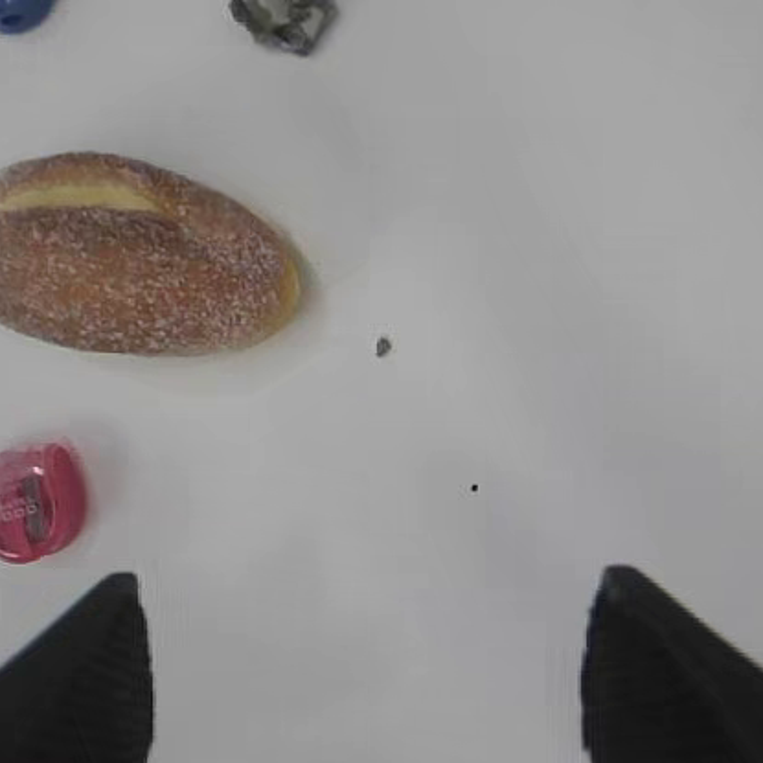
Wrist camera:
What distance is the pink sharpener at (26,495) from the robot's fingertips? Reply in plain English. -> Estimated at 232 mm.
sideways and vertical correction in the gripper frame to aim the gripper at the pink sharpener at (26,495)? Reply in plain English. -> Go 115 mm left and 88 mm down.
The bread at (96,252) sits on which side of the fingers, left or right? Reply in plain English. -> Left!
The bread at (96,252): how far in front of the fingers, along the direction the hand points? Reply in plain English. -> Approximately 164 mm.
